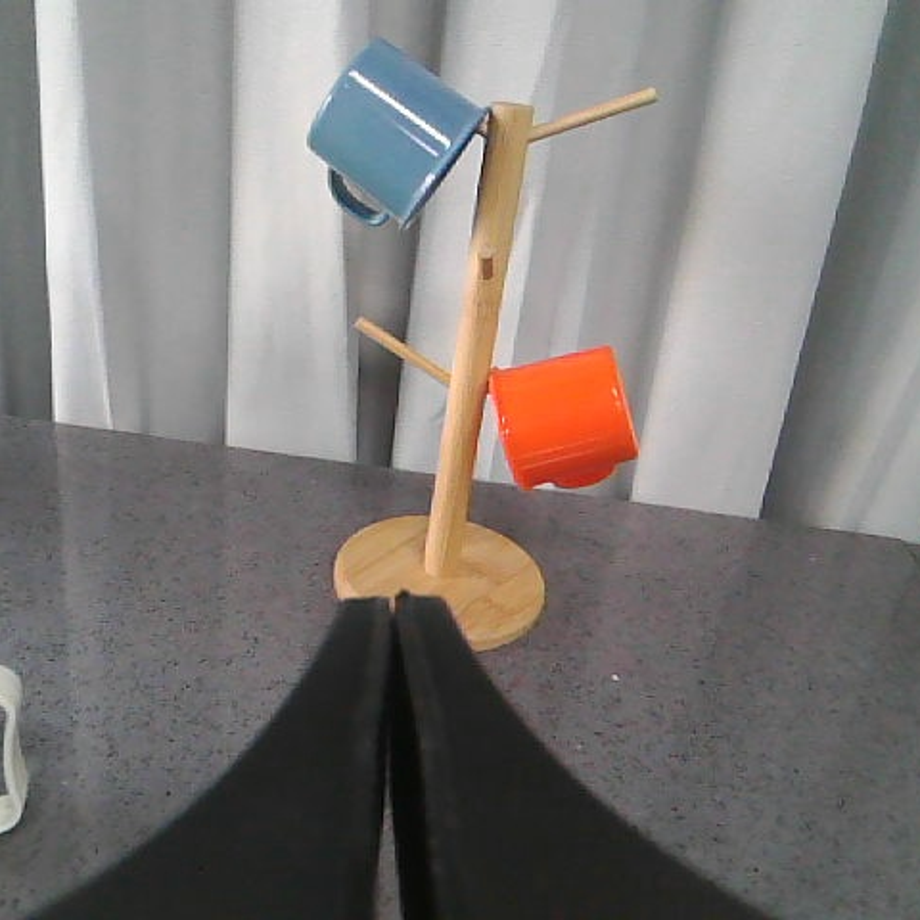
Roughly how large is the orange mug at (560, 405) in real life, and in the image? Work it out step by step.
Physical size ≈ 7.2 cm
Endpoints: (549, 359), (580, 486)
Size in pixels = √((580 - 549)² + (486 - 359)²) = 131 px
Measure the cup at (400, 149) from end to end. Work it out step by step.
Physical size ≈ 6.9 cm
Endpoints: (326, 98), (441, 178)
Size in pixels = √((441 - 326)² + (178 - 98)²) = 140 px
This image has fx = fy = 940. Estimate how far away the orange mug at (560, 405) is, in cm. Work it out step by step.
Depth = focal length × physical size / size in pixels = 940 × 7.2 / 131 = 51.7 cm
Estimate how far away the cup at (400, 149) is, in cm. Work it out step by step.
Depth = focal length × physical size / size in pixels = 940 × 6.9 / 140 = 46.3 cm
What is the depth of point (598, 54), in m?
0.585
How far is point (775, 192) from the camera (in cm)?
59.2
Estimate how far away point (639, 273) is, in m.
0.652
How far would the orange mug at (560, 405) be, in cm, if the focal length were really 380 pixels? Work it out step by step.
Depth = focal length × physical size / size in pixels = 380 × 7.2 / 131 = 20.9 cm
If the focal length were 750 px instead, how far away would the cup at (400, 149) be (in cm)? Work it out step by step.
Depth = focal length × physical size / size in pixels = 750 × 6.9 / 140 = 37.0 cm
